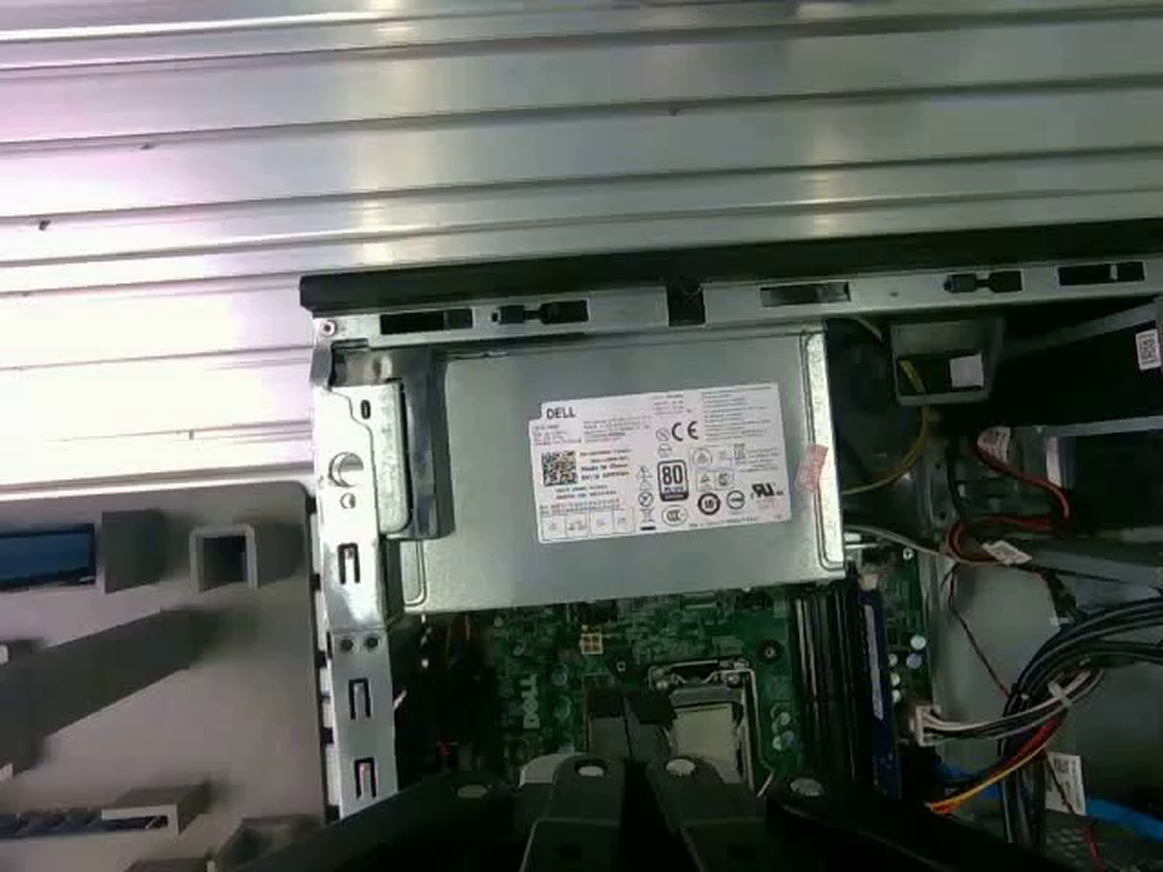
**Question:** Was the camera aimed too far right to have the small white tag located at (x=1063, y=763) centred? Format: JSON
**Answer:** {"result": "no"}

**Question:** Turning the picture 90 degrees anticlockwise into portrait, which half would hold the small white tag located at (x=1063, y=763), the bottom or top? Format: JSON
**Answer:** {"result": "top"}

